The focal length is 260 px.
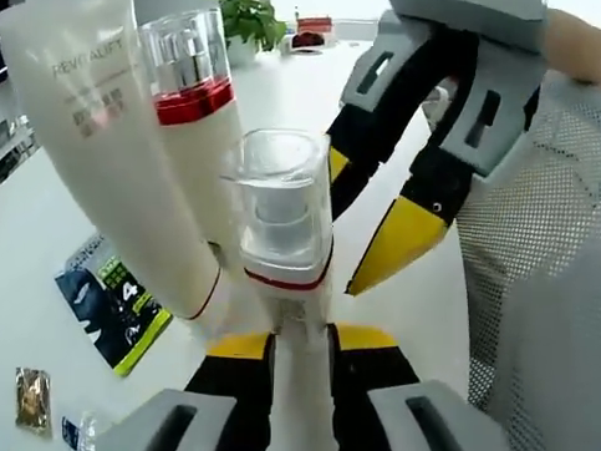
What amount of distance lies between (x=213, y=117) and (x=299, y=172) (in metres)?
0.065

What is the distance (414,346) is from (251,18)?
97.1 centimetres

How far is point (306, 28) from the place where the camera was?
4.115 ft

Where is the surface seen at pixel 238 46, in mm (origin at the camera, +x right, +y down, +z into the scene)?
(-225, -634, 766)

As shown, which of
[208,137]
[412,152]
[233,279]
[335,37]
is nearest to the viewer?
[208,137]

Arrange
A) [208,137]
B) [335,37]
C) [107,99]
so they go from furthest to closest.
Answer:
[335,37] > [208,137] > [107,99]

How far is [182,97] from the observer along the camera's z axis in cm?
9.5

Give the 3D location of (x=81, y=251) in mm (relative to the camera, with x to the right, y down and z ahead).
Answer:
(-231, 33, 206)

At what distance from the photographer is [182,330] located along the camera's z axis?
0.503ft

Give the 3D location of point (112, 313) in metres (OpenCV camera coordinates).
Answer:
(-0.143, 0.071, 0.156)

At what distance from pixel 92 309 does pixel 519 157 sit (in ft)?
0.917

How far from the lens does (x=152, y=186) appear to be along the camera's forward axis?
3.40 inches

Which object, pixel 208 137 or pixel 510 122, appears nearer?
pixel 510 122

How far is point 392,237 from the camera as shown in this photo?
0.093 m

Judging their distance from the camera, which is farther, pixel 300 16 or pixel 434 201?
pixel 300 16

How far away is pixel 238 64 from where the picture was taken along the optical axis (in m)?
0.823

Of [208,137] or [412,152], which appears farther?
[412,152]

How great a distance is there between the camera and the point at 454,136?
3.20 inches

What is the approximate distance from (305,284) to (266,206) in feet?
0.101

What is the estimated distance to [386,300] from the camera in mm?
162

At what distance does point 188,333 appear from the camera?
15.2 centimetres

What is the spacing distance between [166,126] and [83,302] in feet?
0.588
